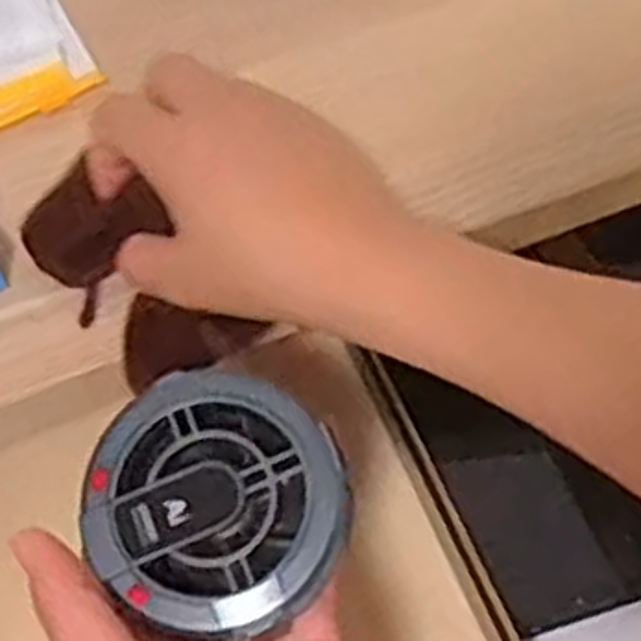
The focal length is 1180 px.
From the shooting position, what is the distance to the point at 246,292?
0.392 meters

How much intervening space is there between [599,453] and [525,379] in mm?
30

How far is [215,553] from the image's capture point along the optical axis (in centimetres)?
36.4

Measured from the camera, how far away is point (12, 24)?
522 mm

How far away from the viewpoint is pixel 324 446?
370mm

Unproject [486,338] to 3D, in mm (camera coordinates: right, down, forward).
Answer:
(49, 5, 348)

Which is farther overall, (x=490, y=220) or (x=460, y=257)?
(x=490, y=220)

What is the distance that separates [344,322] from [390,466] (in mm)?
165

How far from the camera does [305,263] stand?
37.5 centimetres

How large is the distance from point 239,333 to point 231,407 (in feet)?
0.180

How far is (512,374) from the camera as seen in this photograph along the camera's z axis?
34.6cm

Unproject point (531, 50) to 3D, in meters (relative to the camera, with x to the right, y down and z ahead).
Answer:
(0.093, -0.120, 0.516)

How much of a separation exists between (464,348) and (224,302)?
89 mm

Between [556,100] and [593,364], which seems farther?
[556,100]

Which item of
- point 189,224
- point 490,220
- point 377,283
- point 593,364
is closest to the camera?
point 593,364

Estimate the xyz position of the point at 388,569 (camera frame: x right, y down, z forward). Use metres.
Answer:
(0.029, 0.104, 0.503)

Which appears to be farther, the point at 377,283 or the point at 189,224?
the point at 189,224

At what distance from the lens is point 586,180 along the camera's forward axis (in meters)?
0.485

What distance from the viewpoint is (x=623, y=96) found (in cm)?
50.1

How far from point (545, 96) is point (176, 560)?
10.30 inches

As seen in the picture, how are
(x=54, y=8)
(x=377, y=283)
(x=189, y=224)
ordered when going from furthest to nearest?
(x=54, y=8) > (x=189, y=224) > (x=377, y=283)

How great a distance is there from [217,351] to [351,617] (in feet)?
0.455

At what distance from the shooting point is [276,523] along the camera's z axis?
0.368 m
